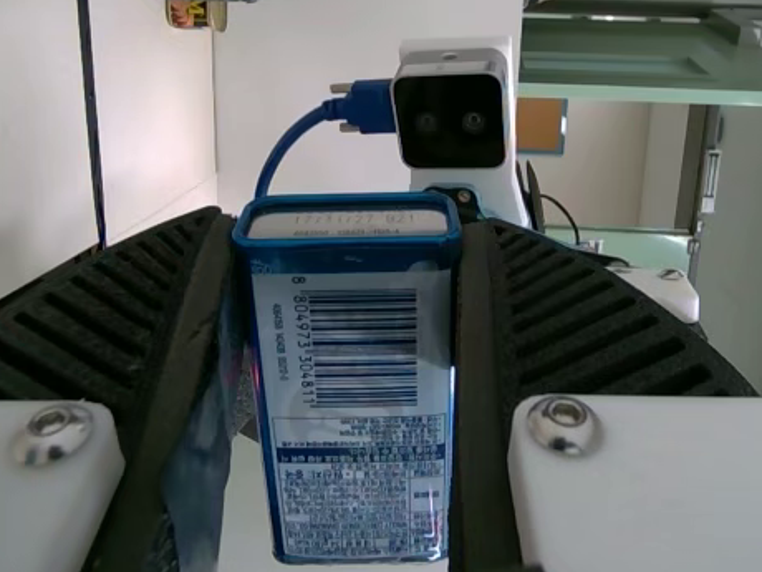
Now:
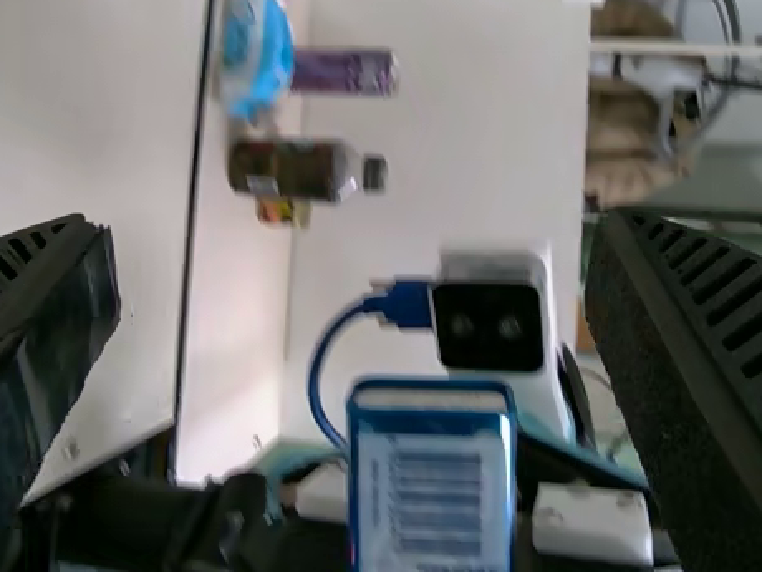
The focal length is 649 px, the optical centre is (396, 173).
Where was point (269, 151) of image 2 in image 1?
out of view
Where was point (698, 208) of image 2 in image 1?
[639, 0]
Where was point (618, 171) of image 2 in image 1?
out of view
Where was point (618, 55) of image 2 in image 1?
out of view
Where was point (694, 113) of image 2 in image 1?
out of view
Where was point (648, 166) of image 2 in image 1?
out of view
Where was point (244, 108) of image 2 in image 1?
out of view
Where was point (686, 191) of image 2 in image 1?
out of view
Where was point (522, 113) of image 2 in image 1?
out of view
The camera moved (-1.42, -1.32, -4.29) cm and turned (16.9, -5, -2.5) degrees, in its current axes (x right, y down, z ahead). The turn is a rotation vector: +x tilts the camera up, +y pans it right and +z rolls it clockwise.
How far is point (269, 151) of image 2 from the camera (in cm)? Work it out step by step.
Match in image 1: out of view, so can't triangulate
Depth ≈ 68.2 cm
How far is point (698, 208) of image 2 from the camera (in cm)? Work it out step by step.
Match in image 1: (639, 0)
Lens distortion: small
Corrected for the turn = (639, 0) rotated by (-16.9, 5, 2.5) degrees = (700, 205)
Parallax in y = 205 − 208 = -3 px, too small to triangulate
Depth ≈ 237.2 cm
